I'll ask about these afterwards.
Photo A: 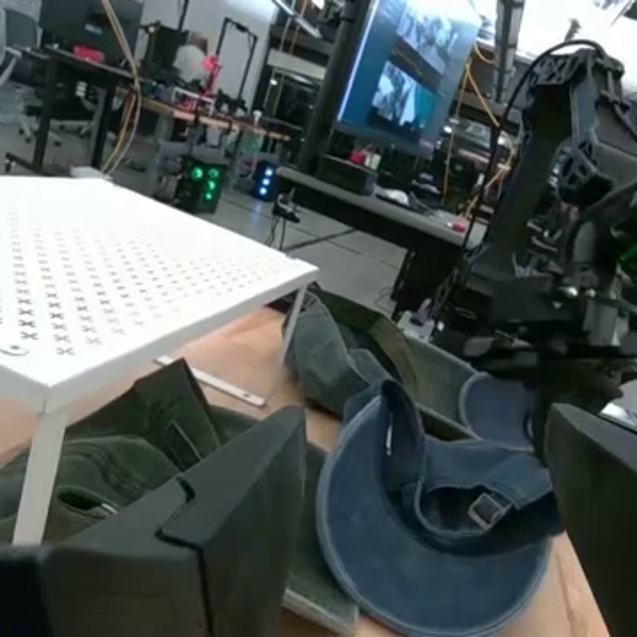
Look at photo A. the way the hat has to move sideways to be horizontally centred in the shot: left.
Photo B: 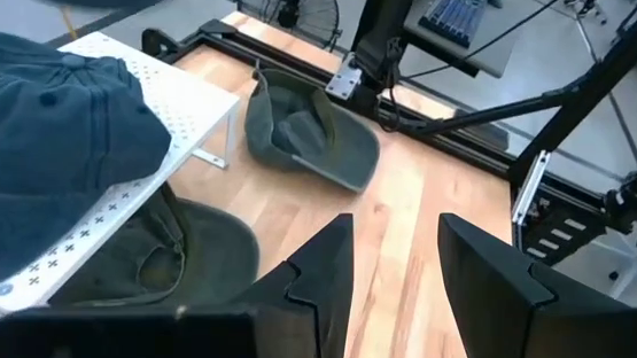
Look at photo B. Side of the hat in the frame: left.
